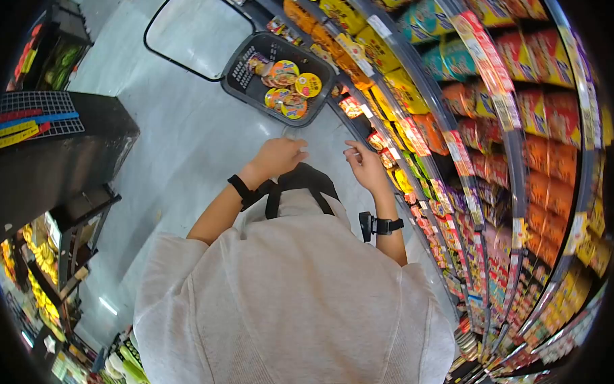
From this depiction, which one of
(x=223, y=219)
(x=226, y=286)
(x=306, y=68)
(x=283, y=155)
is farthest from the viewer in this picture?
(x=306, y=68)

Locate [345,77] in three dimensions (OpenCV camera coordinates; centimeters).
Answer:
(21.9, -64.1, 103.1)

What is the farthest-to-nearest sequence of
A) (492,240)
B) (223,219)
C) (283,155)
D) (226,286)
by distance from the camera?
(492,240) → (283,155) → (223,219) → (226,286)

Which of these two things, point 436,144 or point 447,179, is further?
point 447,179

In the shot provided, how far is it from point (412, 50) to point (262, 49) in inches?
35.83

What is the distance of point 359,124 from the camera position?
1.377 m

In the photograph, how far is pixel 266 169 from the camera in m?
0.440

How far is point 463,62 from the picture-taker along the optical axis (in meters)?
0.353

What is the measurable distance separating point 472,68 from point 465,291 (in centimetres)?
258.9

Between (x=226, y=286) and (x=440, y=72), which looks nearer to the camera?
(x=226, y=286)

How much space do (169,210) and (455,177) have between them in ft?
6.449

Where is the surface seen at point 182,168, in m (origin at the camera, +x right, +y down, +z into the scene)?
(-0.924, -0.175, 1.337)

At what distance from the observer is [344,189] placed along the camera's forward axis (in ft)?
5.465

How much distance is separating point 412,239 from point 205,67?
100.52 inches

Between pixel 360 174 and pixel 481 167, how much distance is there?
1.768 feet

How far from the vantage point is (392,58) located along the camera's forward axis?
2.008ft

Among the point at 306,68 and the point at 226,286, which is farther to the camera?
the point at 306,68

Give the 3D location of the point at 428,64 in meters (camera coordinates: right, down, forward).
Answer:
(0.387, -0.403, 0.481)

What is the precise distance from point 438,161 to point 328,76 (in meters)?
0.731

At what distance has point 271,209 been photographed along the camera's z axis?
1.603 ft

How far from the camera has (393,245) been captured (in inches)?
16.92

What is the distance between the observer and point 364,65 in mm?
743

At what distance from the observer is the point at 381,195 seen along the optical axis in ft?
1.484
